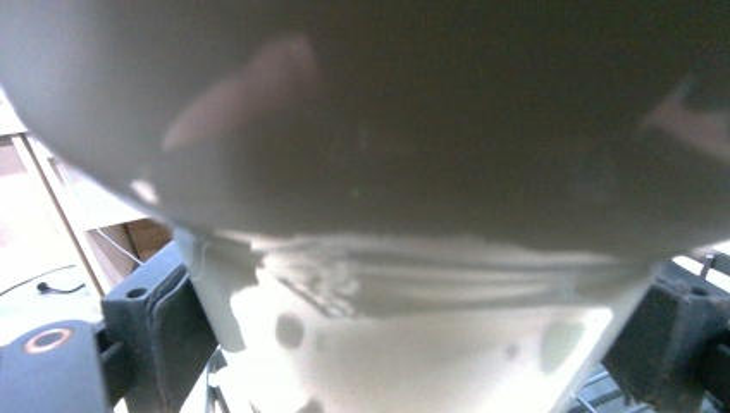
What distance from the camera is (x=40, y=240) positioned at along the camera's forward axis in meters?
1.218

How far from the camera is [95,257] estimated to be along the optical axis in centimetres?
129.9

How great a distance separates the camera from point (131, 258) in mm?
1505

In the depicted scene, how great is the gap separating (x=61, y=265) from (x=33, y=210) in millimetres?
679

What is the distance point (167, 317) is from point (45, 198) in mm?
1459

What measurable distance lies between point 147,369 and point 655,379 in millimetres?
92

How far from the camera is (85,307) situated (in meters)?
1.373

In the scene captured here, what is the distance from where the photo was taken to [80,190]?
47.28 inches

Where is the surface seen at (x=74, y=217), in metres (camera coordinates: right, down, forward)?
(-0.959, 0.036, 1.225)

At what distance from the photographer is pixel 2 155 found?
3.557ft

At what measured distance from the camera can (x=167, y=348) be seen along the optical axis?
0.067 metres

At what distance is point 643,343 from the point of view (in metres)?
0.070

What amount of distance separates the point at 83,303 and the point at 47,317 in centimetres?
10.8

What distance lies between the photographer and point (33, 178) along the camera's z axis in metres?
1.127

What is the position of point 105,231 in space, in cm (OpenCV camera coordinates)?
(-94.8, 9.0, 135.7)

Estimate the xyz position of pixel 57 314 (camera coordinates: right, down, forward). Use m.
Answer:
(-1.116, 0.390, 1.345)
